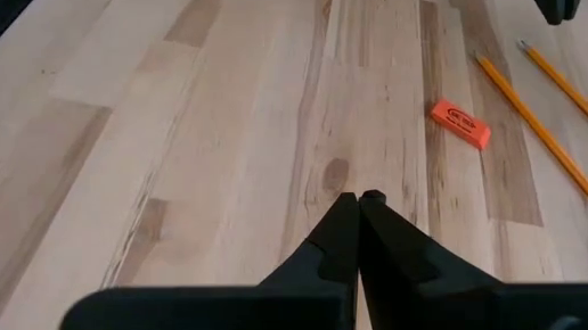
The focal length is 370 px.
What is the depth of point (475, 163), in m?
0.276
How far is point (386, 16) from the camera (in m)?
0.349
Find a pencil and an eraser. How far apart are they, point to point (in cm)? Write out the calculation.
Pencil: at (573, 170), depth ~ 28.7 cm
Eraser: at (467, 126), depth ~ 28.5 cm
Offset in the image plane ~ 9.0 cm
Depth offset = 28.7 - 28.5 = 0.2 cm
Straight-line distance = sqrt(offset in the image plane**2 + depth offset**2) = sqrt(9.0**2 + 0.2**2) = 9.0 cm
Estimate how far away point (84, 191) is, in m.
0.212
